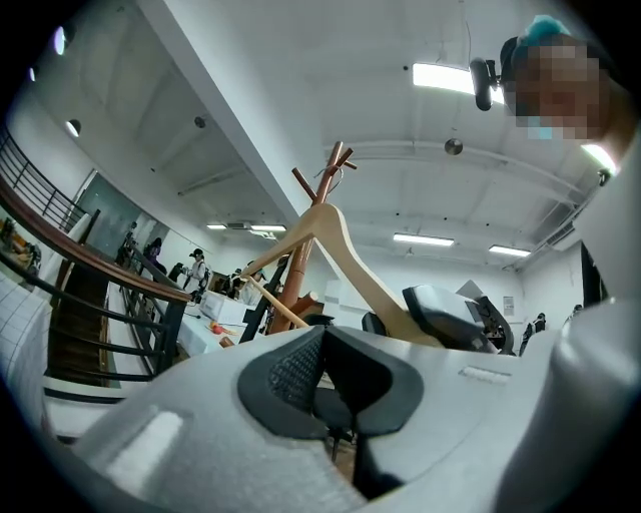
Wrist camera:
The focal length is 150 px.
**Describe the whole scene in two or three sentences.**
A wide-angle view looks up past a pale gripper with black jaws in a large white room with bright ceiling lights. A wooden clothes hanger and a brown wooden stand with pegs rise in the middle, and a curved railing runs beside steps on the left. A person with a blurred face leans in at the upper right, and other people are in the background.

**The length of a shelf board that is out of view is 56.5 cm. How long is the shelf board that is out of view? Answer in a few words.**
56.5 cm

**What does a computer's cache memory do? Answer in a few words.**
Stores frequently used data for quick access

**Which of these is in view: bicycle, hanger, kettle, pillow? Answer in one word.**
Hanger

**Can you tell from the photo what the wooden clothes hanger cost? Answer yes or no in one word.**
No

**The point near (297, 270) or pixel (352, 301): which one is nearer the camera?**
The point near (297, 270)

